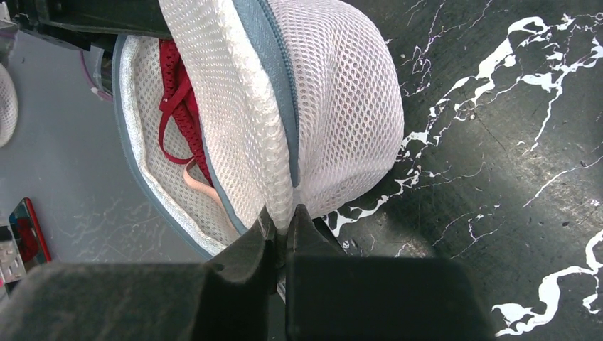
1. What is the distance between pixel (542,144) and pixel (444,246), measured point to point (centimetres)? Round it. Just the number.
10
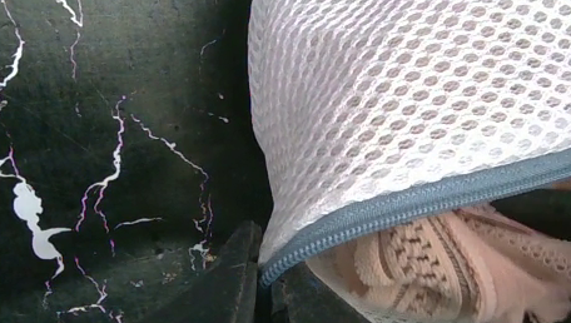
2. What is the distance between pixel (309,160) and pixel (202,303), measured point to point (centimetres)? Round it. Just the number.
4
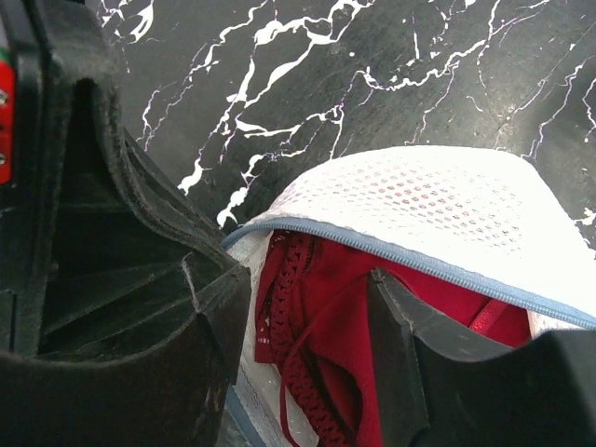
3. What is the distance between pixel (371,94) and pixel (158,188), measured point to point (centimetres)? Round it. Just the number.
17
